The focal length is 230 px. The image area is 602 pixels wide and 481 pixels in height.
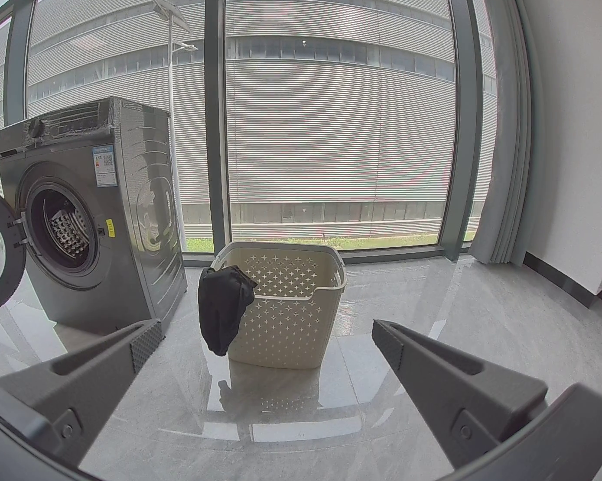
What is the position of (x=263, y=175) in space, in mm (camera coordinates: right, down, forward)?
(-188, -333, 1120)

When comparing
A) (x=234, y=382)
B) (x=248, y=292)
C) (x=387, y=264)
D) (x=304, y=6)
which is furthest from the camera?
(x=387, y=264)

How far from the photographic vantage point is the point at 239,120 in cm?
97.3

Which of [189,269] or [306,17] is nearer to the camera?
[306,17]

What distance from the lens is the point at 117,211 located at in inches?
18.82

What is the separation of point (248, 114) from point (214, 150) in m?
0.261

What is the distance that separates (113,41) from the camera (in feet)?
2.162

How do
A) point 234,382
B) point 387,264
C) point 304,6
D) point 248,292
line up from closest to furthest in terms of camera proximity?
point 248,292 < point 234,382 < point 304,6 < point 387,264

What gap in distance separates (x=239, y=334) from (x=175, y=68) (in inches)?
48.55

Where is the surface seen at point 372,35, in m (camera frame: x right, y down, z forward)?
(0.435, -1.055, 0.892)

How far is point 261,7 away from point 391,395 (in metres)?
1.685

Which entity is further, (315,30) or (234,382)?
(315,30)

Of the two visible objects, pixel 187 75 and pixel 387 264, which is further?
pixel 387 264

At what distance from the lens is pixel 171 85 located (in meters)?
0.835

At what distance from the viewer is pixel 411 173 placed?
127.4cm

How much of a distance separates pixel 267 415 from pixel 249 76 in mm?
1343

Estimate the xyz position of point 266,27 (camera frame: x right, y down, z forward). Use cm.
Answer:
(-12.6, -102.5, 79.0)

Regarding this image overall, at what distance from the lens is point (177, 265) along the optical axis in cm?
88.8

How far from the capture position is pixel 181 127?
0.935 m

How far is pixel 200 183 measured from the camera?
3.527 feet

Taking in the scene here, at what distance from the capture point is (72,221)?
1.686 feet

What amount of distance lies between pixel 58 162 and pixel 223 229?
769 millimetres

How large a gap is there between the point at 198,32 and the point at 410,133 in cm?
128.0
